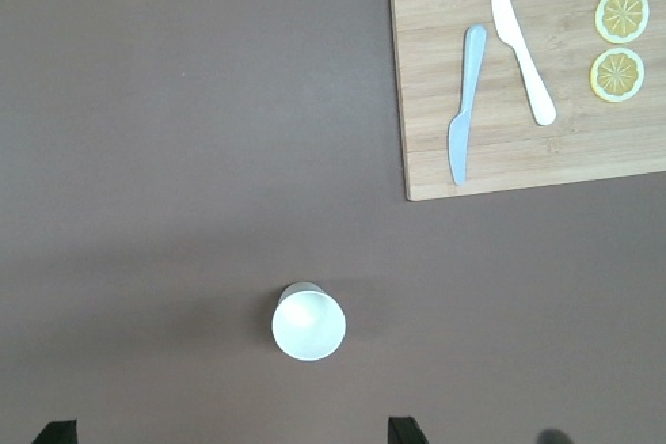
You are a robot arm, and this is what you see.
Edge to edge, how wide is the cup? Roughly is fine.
The real-world width of the cup is close to 8 centimetres.
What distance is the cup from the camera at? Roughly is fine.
From the lens, the cup is about 55 centimetres away.
